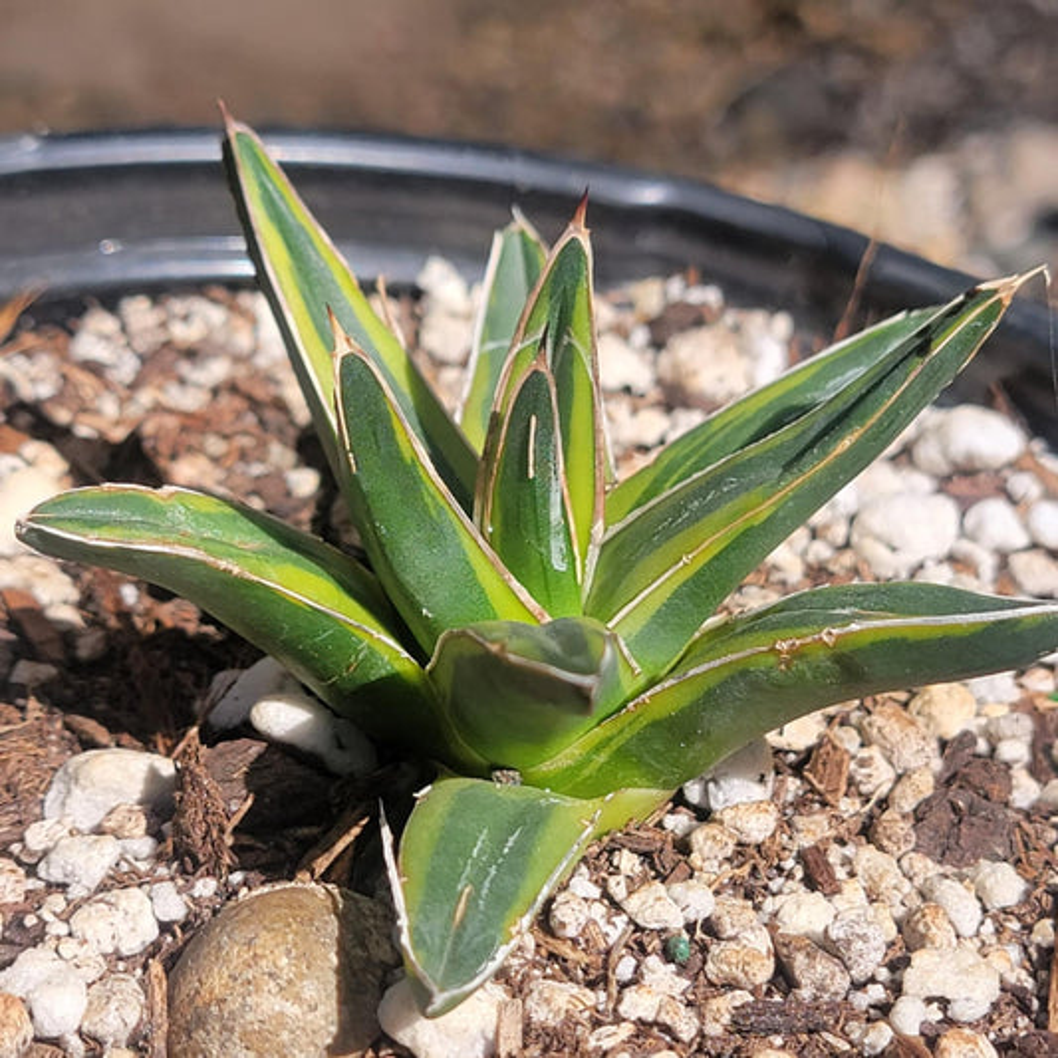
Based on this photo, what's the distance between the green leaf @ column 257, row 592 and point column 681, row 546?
41 millimeters
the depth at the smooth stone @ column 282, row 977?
207 millimeters
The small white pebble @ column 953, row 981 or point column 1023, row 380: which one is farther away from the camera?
point column 1023, row 380
